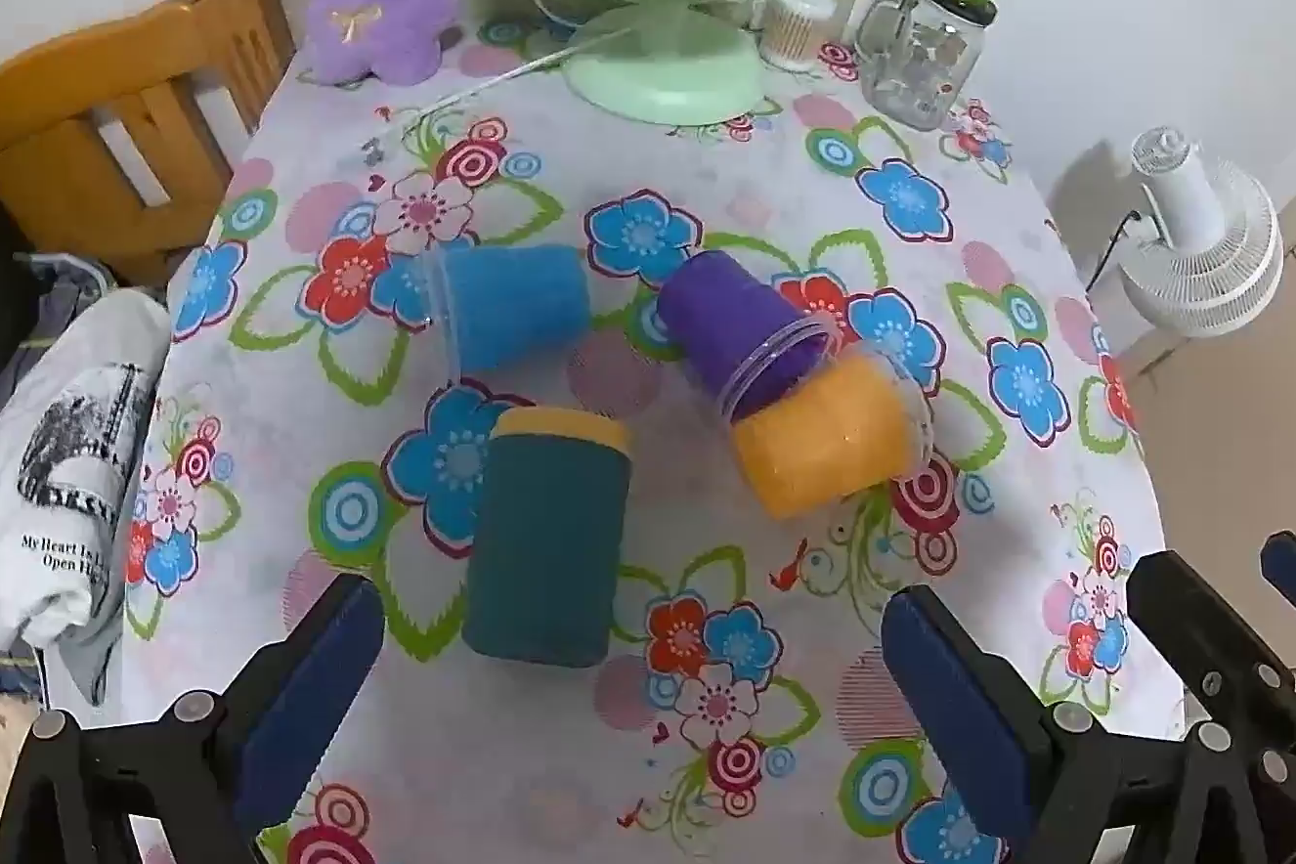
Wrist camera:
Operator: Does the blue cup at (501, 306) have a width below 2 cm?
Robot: No
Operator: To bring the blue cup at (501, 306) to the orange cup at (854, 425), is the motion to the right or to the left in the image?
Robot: right
